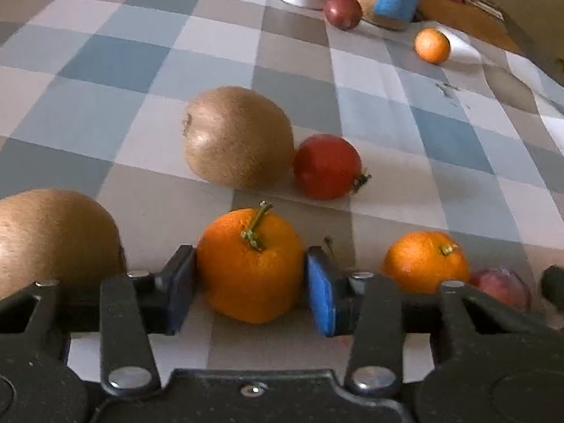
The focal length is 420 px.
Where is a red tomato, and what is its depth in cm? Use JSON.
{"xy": [327, 166], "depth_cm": 20.3}
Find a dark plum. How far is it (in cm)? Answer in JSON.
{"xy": [343, 12], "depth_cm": 37.9}
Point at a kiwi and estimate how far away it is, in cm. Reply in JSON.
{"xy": [43, 244], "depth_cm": 11.0}
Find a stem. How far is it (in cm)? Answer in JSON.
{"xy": [254, 231], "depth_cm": 14.3}
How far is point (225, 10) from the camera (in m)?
0.370
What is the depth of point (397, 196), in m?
0.234
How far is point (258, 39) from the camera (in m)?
0.340
